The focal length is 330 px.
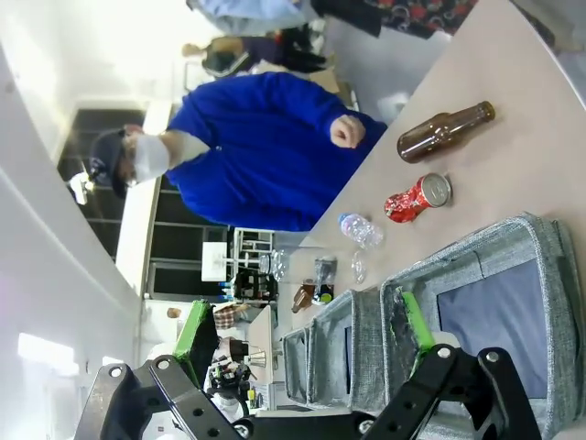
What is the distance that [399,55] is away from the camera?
2074mm

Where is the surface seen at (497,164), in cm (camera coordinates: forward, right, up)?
(37.3, 26.4, 8.1)

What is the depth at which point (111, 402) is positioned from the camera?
8.2 centimetres

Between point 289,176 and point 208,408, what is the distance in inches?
38.44

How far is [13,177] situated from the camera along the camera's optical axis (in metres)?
2.00

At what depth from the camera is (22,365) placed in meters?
1.78

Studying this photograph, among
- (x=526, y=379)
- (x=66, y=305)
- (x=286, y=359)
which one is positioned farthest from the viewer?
(x=66, y=305)

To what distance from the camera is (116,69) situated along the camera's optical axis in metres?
3.92

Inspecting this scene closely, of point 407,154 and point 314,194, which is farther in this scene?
point 314,194

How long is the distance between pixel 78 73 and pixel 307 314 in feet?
15.35

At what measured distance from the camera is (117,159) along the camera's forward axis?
0.81 m

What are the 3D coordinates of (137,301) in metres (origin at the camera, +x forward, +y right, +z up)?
(5.478, -2.803, -1.335)

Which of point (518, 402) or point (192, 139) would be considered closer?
point (518, 402)

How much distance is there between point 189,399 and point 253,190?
0.98m

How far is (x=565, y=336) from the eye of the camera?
0.22 meters

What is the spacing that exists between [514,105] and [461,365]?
0.38 m

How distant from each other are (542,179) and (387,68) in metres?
2.27

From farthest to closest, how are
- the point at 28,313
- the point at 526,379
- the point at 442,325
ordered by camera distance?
the point at 28,313 → the point at 442,325 → the point at 526,379

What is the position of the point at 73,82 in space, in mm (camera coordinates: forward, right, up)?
(3777, -3174, 2074)

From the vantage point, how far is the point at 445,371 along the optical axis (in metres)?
0.10

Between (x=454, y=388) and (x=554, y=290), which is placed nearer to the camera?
(x=454, y=388)

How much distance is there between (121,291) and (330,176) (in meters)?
4.72

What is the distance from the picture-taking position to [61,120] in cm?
369.9
